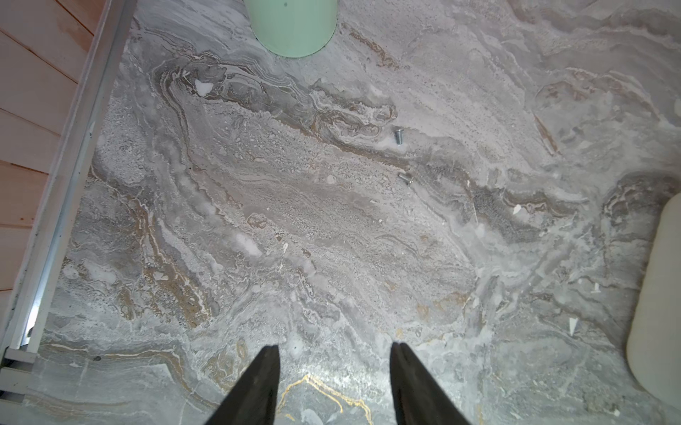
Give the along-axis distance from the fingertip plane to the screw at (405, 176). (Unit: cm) Approximately 19.6 centimetres.
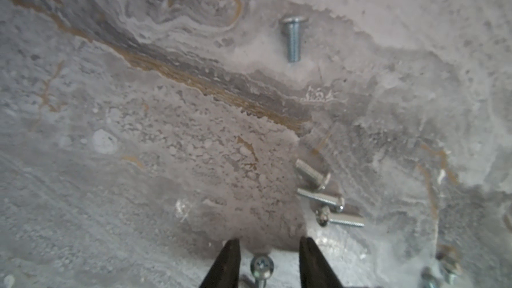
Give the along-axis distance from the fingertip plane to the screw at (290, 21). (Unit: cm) Approximately 2.1 centimetres.
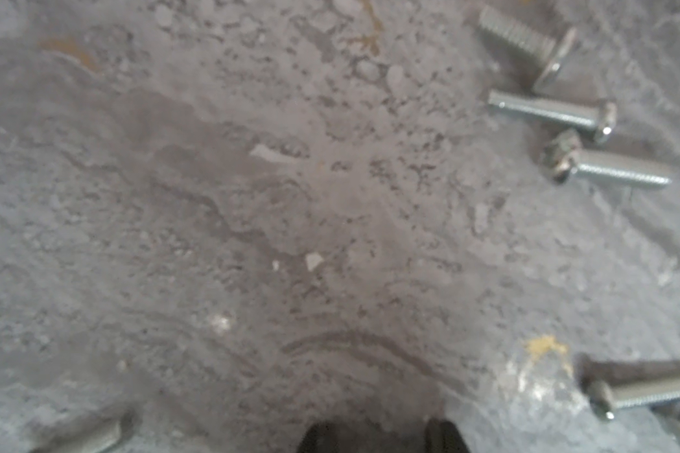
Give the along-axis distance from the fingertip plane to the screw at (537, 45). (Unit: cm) Approximately 1.3 centimetres.
